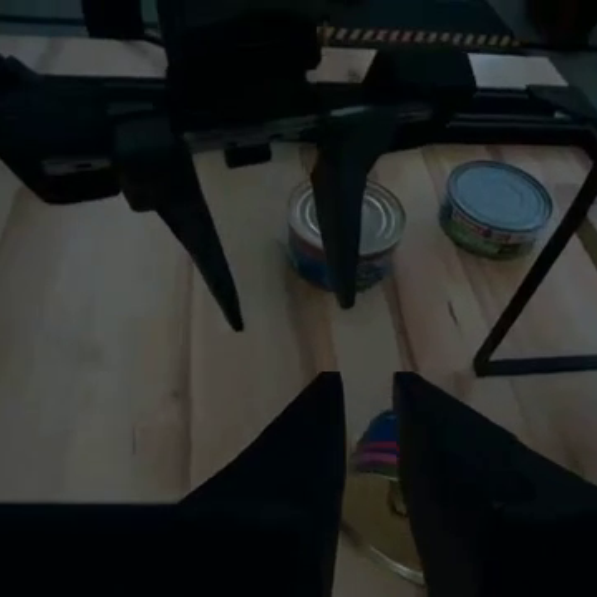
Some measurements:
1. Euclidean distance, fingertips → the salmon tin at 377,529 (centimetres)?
18.0 cm
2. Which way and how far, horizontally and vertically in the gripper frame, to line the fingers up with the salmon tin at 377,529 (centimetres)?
right: 1.7 cm, down: 14.1 cm
